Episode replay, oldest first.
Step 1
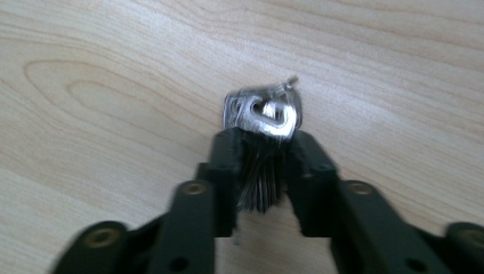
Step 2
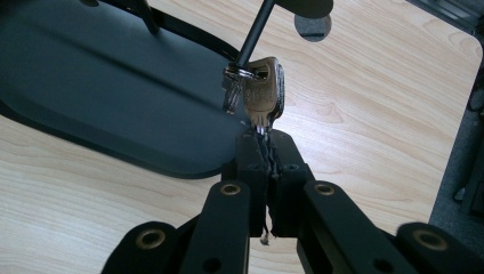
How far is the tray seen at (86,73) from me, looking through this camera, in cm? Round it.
26 cm

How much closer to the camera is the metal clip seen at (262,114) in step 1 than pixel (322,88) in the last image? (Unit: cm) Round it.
22 cm

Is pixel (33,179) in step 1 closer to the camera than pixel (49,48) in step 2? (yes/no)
yes

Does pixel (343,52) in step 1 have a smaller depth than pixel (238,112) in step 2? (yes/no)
yes

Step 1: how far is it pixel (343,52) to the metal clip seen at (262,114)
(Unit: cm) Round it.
5 cm

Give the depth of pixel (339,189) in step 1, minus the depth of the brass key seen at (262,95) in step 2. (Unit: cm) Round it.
-4 cm

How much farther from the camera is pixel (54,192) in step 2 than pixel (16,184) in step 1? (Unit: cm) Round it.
14 cm

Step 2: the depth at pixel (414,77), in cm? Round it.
33 cm

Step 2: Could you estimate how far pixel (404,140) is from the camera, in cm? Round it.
33 cm

